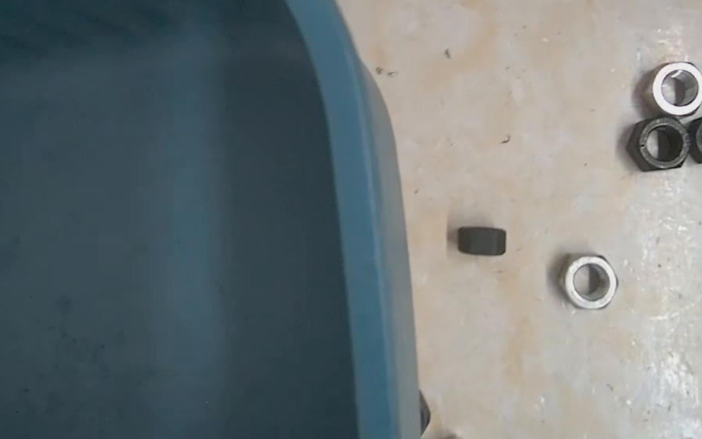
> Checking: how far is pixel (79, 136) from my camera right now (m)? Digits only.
0.168
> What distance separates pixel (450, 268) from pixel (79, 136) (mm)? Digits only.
176
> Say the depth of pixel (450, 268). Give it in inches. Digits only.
10.6
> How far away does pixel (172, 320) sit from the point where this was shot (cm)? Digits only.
16.9
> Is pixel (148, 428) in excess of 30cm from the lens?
no
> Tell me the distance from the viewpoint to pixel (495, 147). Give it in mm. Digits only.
264
